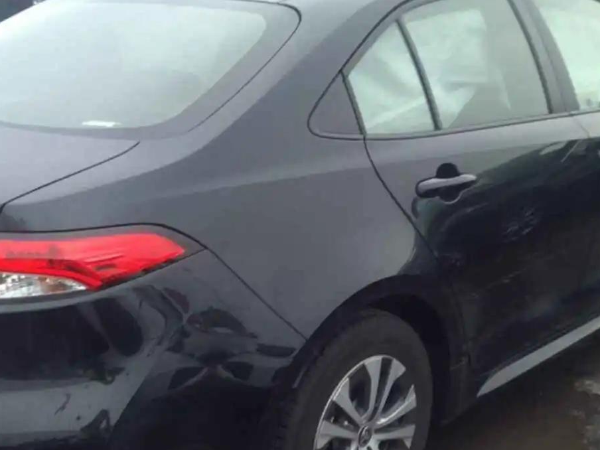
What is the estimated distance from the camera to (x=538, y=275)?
3379mm

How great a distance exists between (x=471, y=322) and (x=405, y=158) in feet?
1.94

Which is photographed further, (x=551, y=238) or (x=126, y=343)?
(x=551, y=238)

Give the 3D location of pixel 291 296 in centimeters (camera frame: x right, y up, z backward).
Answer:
(-2, -17, -248)

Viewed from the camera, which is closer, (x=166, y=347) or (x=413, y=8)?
(x=166, y=347)

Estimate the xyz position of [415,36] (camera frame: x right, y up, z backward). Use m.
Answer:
(0.34, 0.56, -3.11)

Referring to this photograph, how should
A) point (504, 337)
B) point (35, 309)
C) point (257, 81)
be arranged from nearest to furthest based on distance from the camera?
point (35, 309), point (257, 81), point (504, 337)

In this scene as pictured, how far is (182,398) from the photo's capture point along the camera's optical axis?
231 cm

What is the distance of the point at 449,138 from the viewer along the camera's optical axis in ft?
10.00

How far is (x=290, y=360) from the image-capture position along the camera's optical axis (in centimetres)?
248

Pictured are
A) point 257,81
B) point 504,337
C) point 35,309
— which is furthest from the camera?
point 504,337

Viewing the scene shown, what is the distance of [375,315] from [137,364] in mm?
779

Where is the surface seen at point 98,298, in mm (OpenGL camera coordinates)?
(-434, -158, -2191)

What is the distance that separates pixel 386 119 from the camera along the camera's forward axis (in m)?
2.91

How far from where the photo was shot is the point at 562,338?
3659mm

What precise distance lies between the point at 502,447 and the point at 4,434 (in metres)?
1.91

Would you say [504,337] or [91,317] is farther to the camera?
[504,337]

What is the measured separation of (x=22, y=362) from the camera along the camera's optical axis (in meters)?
2.20

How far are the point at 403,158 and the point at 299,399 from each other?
0.75 meters

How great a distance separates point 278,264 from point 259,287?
8cm

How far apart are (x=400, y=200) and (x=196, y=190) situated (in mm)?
676

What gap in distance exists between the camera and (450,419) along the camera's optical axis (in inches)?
126

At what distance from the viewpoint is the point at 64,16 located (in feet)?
10.9
